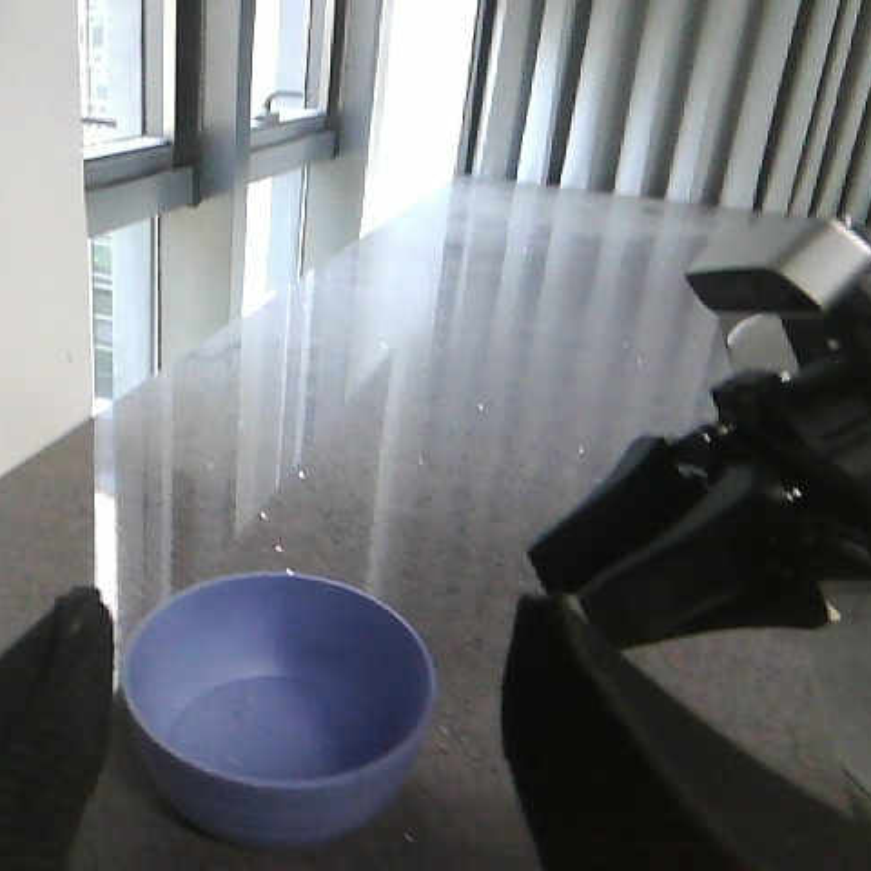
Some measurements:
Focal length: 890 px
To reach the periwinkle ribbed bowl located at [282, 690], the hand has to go left.
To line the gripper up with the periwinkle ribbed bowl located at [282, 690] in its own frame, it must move 245 millimetres down.
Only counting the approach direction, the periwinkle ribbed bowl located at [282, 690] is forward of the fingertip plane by 302 millimetres.
